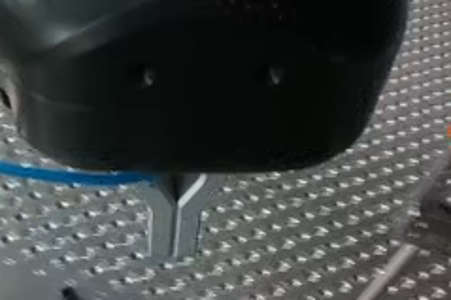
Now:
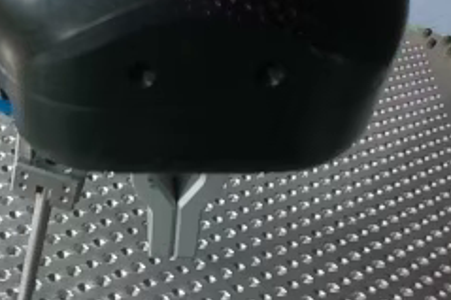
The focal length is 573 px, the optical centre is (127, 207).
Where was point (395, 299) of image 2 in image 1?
out of view
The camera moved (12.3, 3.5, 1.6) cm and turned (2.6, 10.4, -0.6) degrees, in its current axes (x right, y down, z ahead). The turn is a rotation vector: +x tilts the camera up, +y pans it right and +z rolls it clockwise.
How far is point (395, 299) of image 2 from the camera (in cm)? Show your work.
Match in image 1: out of view, so can't triangulate
Depth by eye ≈ 43.0 cm
